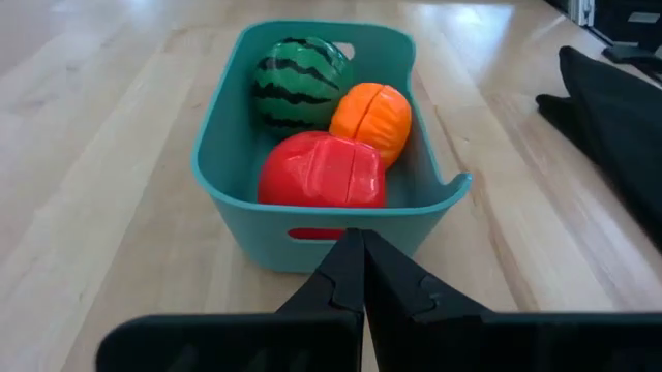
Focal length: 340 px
pixel column 585, row 186 distance from viewpoint	207 millimeters
depth reading for the orange ball at column 374, row 119	162 millimeters
the red ball at column 323, row 171 vs the striped green ball at column 298, row 81 farther	The striped green ball
distance from camera to the tub at column 259, row 233	122 millimeters
